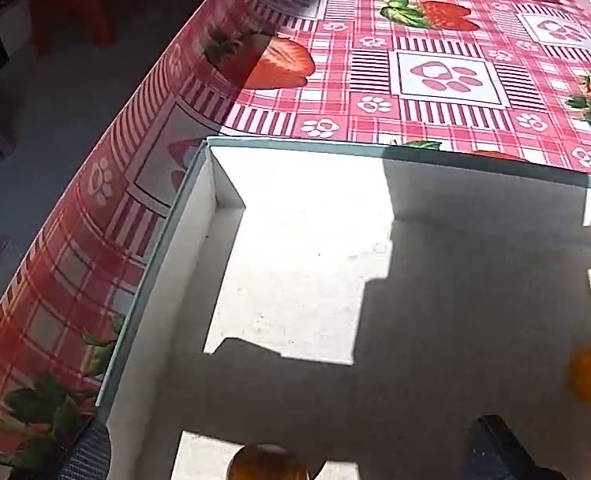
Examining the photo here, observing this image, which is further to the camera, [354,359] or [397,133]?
[397,133]

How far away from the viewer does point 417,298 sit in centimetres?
17.7

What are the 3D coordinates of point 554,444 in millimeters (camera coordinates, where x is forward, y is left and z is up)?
(135, -86, -66)

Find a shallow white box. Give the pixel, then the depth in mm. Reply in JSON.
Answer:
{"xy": [307, 189], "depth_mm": 204}

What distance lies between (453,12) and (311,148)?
28.7 centimetres

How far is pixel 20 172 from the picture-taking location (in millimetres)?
1164

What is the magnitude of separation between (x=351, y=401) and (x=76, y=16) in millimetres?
1933

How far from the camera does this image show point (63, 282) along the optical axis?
0.502 ft

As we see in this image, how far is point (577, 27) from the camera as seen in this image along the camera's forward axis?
37.6 centimetres

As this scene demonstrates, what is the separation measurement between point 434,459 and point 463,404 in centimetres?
2.2

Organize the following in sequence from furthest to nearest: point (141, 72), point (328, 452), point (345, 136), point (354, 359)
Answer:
1. point (141, 72)
2. point (345, 136)
3. point (354, 359)
4. point (328, 452)

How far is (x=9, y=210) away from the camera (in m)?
1.063

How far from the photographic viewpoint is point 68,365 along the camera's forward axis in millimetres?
147

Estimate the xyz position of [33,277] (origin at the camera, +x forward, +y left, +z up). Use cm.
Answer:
(13.6, 8.1, -1.0)

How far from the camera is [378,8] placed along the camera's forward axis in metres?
0.388

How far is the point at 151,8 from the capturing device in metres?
1.902

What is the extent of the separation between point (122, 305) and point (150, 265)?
3.4cm

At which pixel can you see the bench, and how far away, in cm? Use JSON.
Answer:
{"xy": [449, 63], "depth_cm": 31.3}
